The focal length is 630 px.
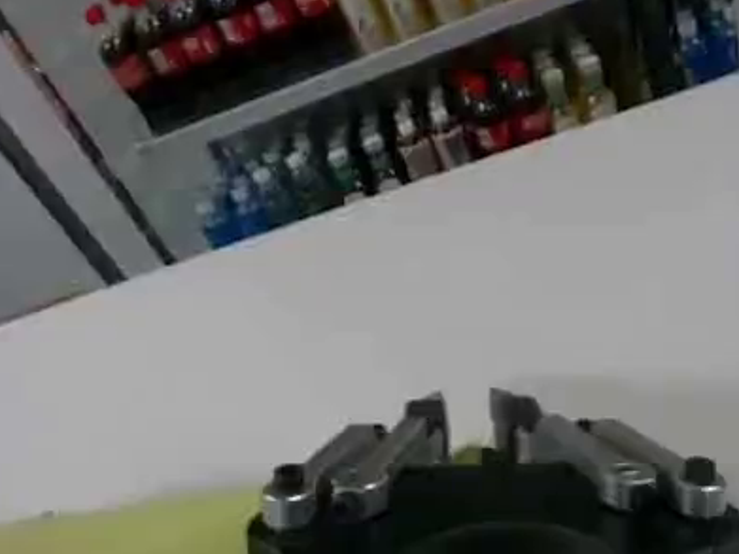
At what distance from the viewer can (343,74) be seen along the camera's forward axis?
1.104 m

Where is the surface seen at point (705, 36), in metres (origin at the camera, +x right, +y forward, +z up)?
(0.599, 1.041, 0.430)

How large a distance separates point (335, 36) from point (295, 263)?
80.9 cm

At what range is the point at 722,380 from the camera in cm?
21.6

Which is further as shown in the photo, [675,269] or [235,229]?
[235,229]

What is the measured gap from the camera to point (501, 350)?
283 mm

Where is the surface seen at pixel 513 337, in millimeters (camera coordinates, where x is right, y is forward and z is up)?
(67, 287, -28)

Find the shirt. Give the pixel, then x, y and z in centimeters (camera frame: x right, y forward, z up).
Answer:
(131, 543), at (-10.2, 28.7, -11.6)

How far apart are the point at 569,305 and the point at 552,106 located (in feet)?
3.031

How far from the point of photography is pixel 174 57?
1.149 m

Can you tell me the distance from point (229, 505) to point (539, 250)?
0.196 m

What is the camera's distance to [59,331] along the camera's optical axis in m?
0.516

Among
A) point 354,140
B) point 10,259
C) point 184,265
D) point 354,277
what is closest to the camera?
point 354,277

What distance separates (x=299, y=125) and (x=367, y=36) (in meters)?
0.318

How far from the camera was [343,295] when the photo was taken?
0.382 metres

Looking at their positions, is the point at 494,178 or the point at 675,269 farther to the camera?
the point at 494,178

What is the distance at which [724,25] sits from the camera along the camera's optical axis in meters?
1.030

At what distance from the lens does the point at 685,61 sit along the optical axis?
40.34 inches
